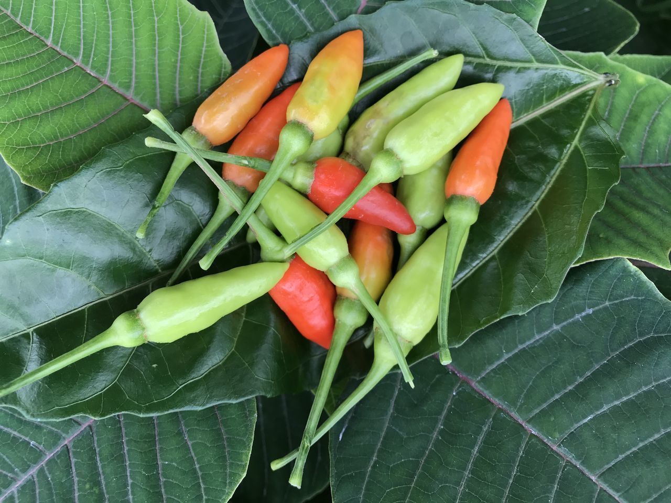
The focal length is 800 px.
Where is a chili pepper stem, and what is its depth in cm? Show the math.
Position in the image: (328, 377)
Edge pixels: (292, 484), (354, 299)
Size in pixels = sqrt((354 - 292)**2 + (484 - 299)**2) = 195 px
True size ~ 4.4 cm
Distance from the camera = focal length * true size / size in pixels = 800 * 4.4 / 195 = 18.1 cm
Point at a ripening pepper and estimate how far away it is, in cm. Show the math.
Position in the image: (349, 318)
Edge pixels: (293, 485), (380, 227)
Size in pixels = sqrt((380 - 293)**2 + (485 - 227)**2) = 272 px
True size ~ 6.4 cm
Distance from the camera = focal length * true size / size in pixels = 800 * 6.4 / 272 = 18.8 cm
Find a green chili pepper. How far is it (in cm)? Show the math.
Position in the image: (403, 318)
Edge pixels: (274, 469), (445, 224)
Size in pixels = sqrt((445 - 274)**2 + (469 - 224)**2) = 299 px
True size ~ 6.8 cm
Distance from the camera = focal length * true size / size in pixels = 800 * 6.8 / 299 = 18.2 cm
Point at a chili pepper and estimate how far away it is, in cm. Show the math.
Position in the image: (470, 198)
Edge pixels: (440, 361), (502, 99)
Size in pixels = sqrt((502 - 440)**2 + (361 - 99)**2) = 269 px
True size ~ 6.1 cm
Distance from the camera = focal length * true size / size in pixels = 800 * 6.1 / 269 = 18.1 cm
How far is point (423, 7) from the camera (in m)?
0.195
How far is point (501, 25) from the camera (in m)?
0.195
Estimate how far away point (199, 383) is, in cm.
18.4
